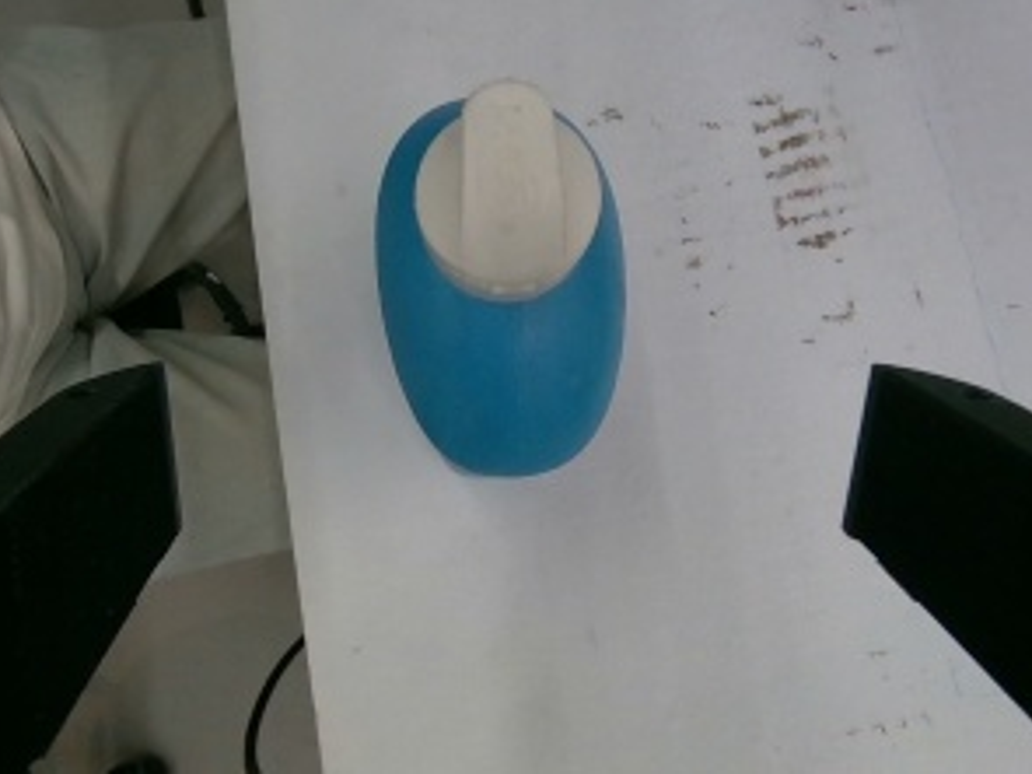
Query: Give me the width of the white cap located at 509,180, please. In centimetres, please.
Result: 3.2cm
